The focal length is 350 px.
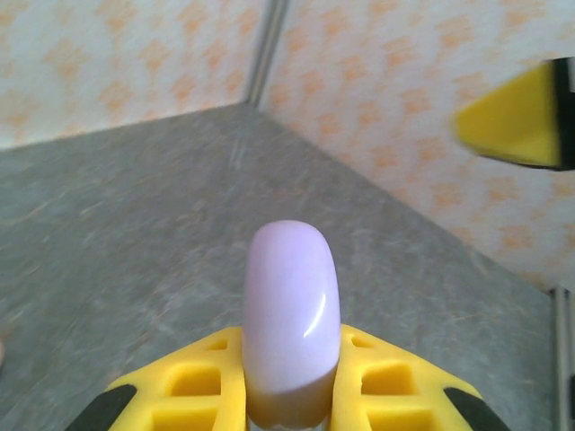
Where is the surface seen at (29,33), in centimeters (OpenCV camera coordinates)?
(-30.8, -22.2, 42.5)

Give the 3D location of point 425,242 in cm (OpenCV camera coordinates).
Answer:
(23.9, 4.5, 59.2)

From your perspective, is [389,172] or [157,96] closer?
[157,96]

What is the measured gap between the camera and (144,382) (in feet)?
0.203

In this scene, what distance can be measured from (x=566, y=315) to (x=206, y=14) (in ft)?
2.567

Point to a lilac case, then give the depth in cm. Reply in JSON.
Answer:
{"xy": [289, 296], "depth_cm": 6.7}

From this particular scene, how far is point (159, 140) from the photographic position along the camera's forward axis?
22.64 inches

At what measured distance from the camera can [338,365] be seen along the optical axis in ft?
0.223

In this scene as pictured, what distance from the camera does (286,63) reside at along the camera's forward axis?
2.540ft

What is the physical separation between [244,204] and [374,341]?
1.476 feet

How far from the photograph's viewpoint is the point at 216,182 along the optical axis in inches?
21.10

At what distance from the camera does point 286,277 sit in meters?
0.070

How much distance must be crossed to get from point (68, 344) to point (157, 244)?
0.141 meters

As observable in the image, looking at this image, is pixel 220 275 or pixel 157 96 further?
pixel 157 96

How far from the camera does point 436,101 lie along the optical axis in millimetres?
633

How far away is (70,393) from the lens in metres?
0.271

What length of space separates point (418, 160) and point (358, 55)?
0.767 ft

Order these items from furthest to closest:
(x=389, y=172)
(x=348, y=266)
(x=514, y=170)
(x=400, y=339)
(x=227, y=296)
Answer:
1. (x=389, y=172)
2. (x=514, y=170)
3. (x=348, y=266)
4. (x=400, y=339)
5. (x=227, y=296)
